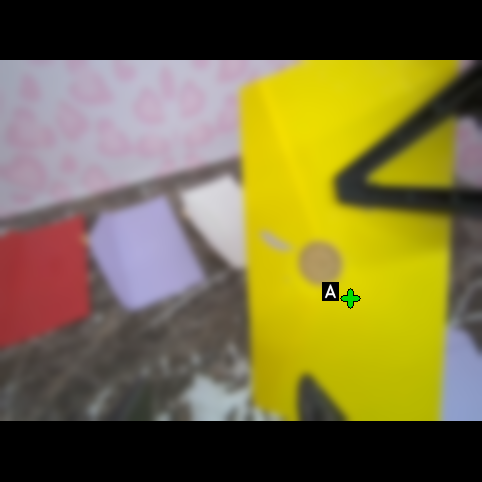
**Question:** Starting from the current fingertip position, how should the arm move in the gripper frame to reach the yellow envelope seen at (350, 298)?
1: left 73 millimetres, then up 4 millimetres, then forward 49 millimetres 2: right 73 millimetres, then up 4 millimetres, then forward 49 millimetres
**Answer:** 2

